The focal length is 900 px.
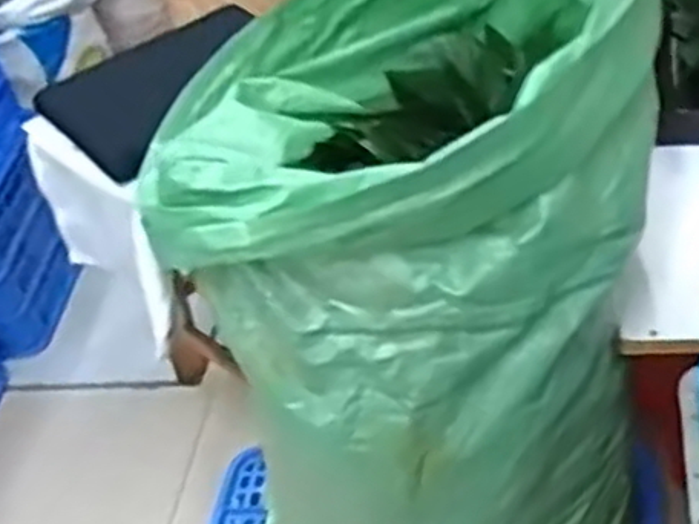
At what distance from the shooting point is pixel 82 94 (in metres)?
1.477

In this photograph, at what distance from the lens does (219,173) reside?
0.601m

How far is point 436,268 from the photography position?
1.962 feet

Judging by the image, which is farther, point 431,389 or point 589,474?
point 589,474

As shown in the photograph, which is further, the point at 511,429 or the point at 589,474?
the point at 589,474

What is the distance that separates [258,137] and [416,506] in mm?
323

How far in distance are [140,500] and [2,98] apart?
85.1cm

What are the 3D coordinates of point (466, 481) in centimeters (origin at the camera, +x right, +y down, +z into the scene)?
(9.3, 17.3, 70.1)

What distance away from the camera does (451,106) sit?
0.681 metres

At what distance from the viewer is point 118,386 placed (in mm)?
1929

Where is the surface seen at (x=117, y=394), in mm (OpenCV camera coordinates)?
(-424, 264, 1918)

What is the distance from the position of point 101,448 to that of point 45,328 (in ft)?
1.072

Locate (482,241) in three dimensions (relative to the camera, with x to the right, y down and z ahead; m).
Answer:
(0.088, -0.013, 0.591)

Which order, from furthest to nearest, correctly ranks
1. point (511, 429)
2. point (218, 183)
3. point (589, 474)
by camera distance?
point (589, 474), point (511, 429), point (218, 183)

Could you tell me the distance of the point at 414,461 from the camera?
2.248ft

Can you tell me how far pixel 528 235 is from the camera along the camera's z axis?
0.582 meters

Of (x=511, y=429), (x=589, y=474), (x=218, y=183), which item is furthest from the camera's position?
(x=589, y=474)

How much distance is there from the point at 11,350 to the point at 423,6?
1459 millimetres

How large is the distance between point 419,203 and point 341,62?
1.030 feet

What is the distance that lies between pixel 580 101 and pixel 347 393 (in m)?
0.258

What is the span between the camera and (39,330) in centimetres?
205.5

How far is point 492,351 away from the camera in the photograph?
631 millimetres
